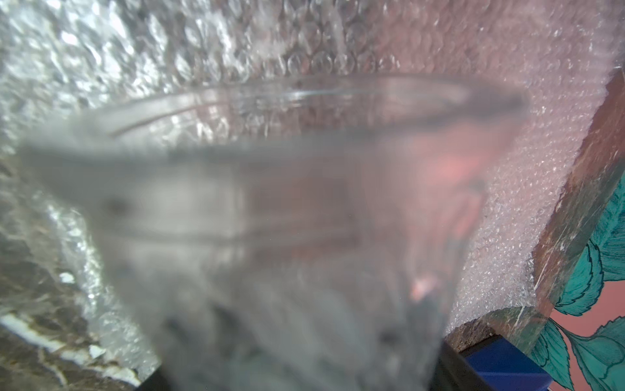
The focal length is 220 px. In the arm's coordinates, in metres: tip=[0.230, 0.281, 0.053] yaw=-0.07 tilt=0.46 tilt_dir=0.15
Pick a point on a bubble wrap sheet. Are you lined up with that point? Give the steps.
Bubble wrap sheet: at (90, 53)
Where the gripper would land: (282, 269)
Error right in the image ≈ -0.061 m
Error up in the image ≈ 0.096 m
Image right, in the arm's axes = (cos(yaw), sin(yaw)) = (cos(-0.07), sin(-0.07)) = (0.998, -0.070)
Image up, in the arm's axes = (-sin(yaw), cos(yaw)) = (0.070, 0.998)
Move = error right · image right + error up · image up = -0.061 · (0.998, -0.070) + 0.096 · (0.070, 0.998) = (-0.054, 0.100) m
New position = tip + move = (0.230, 0.281) + (-0.054, 0.100) = (0.176, 0.381) m
Distance to move = √((-0.054)² + 0.100²) = 0.114 m
Lined up (within 0.02 m)? 0.114 ≥ 0.02, so no
